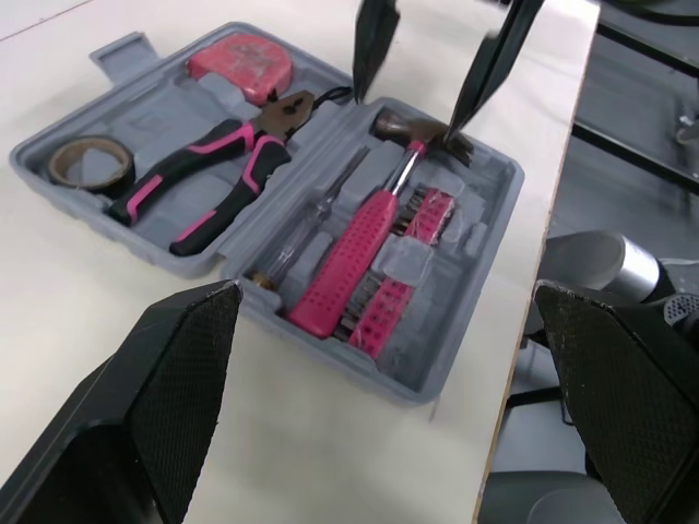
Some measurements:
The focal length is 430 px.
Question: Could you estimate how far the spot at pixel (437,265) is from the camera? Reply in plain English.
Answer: Measured from the camera, the spot at pixel (437,265) is 9.7 inches away.

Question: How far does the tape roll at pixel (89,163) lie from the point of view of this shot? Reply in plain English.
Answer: The distance from the camera to the tape roll at pixel (89,163) is 9.3 inches.

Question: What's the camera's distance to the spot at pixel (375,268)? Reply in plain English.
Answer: From the viewpoint of this photo, the spot at pixel (375,268) is 9.2 inches away.

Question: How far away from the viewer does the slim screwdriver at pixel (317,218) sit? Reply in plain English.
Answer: The slim screwdriver at pixel (317,218) is at a depth of 9.8 inches.

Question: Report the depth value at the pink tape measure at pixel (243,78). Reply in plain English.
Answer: The camera's distance to the pink tape measure at pixel (243,78) comes out to 11.5 inches.

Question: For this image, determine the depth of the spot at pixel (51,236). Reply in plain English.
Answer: From the lens, the spot at pixel (51,236) is about 8.4 inches away.

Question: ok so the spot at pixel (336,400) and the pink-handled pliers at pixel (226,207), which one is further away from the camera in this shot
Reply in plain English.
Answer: Between the spot at pixel (336,400) and the pink-handled pliers at pixel (226,207), the greater distance from the camera belongs to the pink-handled pliers at pixel (226,207).

